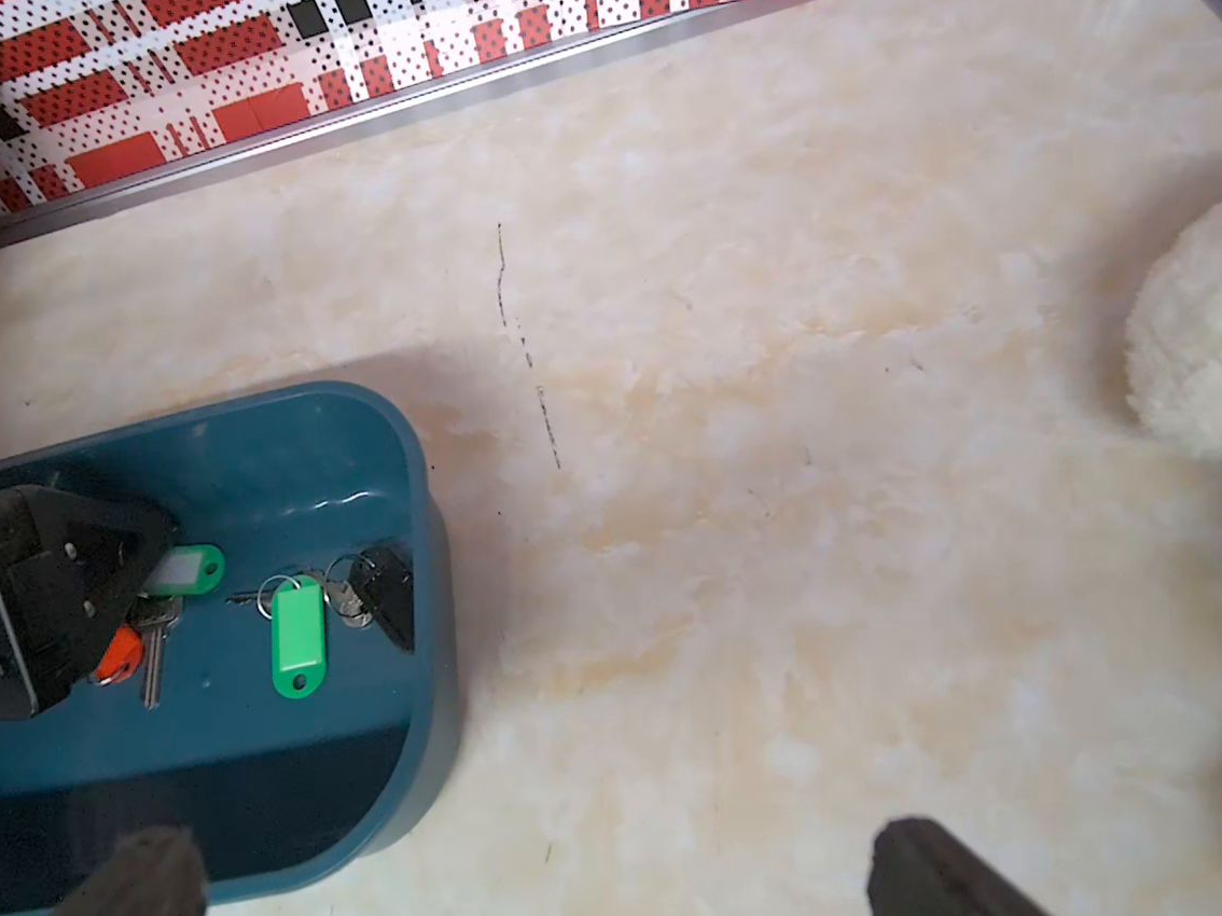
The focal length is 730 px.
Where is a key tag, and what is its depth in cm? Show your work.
Pixel: (295, 609)
Edges: (286, 576), (309, 696)
Size in the image = √((309 − 286)² + (696 − 576)²) = 122 px
Physical size ≈ 5.0 cm
Distance = focal length × physical size / size in the image = 730 × 5.0 / 122 = 29.9 cm
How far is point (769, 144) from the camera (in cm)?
37.8
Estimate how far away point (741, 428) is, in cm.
31.0
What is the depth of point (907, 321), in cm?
31.5
